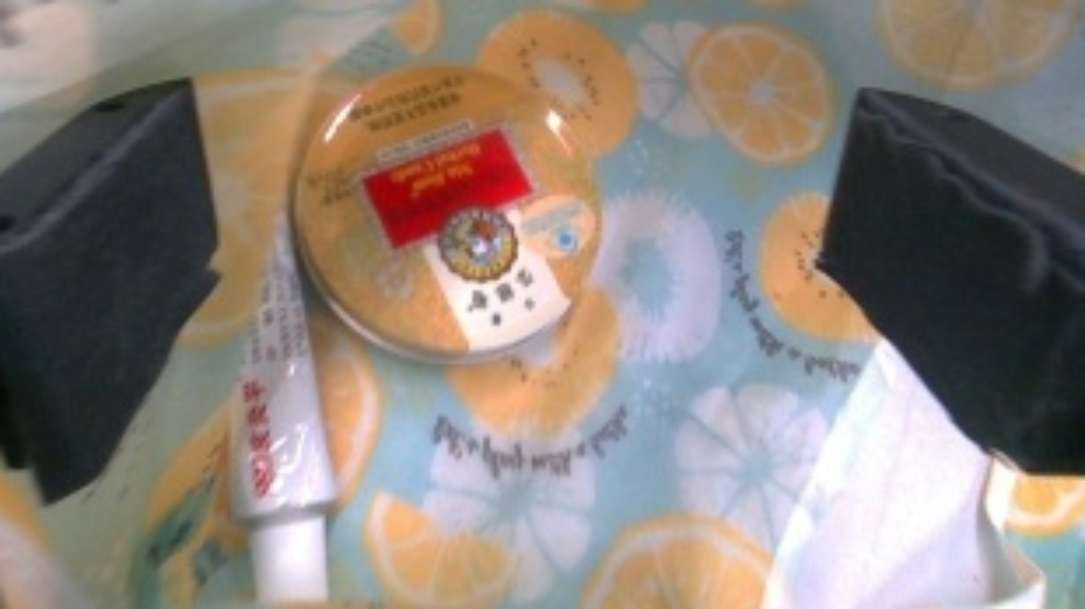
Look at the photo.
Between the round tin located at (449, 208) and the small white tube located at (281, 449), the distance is 6.2 cm.
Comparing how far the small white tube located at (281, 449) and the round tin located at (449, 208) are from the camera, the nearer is the small white tube.
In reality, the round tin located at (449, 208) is 6.7 cm wide.
